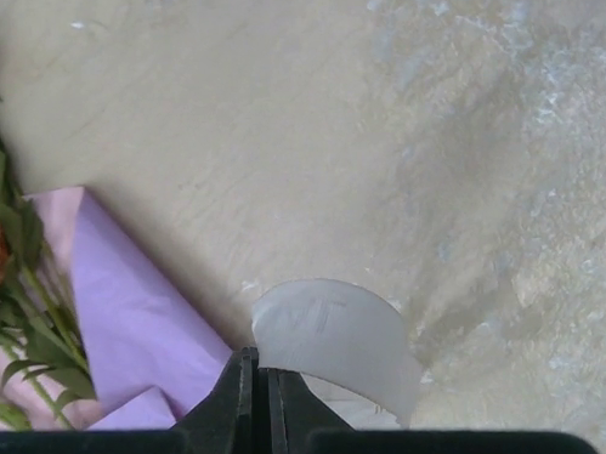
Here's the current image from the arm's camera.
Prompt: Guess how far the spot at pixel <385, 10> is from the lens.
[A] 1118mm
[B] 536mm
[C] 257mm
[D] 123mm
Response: C

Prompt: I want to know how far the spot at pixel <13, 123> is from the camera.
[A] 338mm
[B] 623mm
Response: A

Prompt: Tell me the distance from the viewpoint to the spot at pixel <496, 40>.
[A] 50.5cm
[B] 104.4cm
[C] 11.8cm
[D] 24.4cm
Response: D

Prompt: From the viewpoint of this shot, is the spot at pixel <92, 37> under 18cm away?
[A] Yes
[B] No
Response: B

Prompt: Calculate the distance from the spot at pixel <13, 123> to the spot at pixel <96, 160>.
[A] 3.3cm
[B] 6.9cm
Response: B

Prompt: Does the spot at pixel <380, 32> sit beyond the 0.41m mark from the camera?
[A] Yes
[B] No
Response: B

